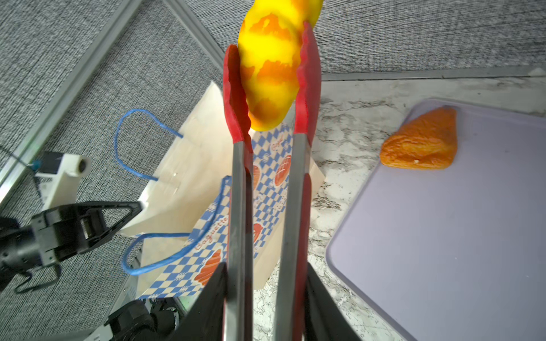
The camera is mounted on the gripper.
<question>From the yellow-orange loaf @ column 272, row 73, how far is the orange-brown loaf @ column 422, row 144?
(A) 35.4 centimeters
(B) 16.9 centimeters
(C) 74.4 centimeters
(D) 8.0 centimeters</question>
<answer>(A)</answer>
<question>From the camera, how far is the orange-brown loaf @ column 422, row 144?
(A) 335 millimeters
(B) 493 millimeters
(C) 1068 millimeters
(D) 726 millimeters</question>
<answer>(A)</answer>
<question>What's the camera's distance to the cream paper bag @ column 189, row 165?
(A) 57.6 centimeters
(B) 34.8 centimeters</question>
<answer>(B)</answer>
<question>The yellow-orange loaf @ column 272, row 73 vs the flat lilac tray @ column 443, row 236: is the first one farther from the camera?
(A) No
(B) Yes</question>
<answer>(A)</answer>
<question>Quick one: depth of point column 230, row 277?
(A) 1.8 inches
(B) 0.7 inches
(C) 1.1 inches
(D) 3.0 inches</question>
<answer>(D)</answer>
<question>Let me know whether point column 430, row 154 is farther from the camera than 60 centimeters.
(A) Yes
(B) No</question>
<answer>(B)</answer>
